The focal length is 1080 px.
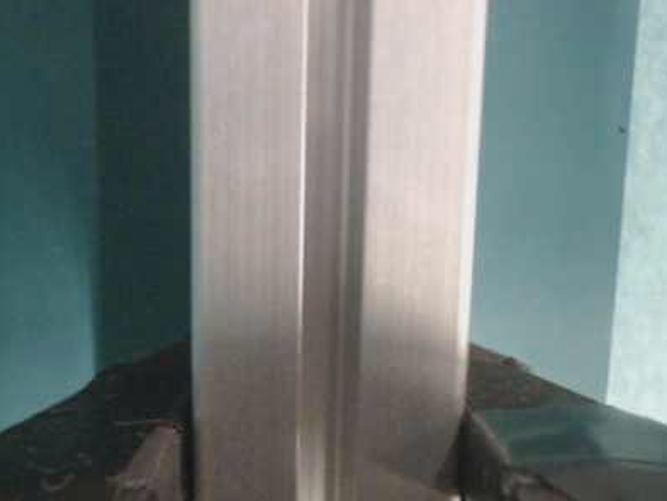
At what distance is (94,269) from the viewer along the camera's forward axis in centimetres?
17.4

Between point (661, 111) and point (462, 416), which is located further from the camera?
point (661, 111)

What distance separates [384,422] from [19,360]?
8.6 centimetres

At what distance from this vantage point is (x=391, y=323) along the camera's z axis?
11.1 centimetres

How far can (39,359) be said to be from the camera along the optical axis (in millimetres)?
177

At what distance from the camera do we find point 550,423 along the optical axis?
0.103 m

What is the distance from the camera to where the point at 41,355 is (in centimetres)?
17.7

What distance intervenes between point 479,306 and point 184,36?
0.064m

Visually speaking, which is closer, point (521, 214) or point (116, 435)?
point (116, 435)

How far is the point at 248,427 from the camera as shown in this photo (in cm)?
11.3

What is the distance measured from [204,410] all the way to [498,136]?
0.080m

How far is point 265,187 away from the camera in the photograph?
0.360 feet

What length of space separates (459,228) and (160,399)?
1.42 inches

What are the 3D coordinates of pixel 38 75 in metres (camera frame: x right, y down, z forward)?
(-0.046, -0.027, 0.169)

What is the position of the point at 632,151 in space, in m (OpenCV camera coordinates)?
(0.048, -0.016, 0.173)

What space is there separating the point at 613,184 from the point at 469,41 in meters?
0.073

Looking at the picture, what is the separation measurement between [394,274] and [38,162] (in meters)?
0.082

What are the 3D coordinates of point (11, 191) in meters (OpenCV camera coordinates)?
(-0.051, -0.009, 0.172)

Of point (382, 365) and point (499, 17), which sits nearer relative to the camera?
point (382, 365)

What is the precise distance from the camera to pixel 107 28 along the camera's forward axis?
0.552ft

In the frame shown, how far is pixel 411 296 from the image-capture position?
11.1cm
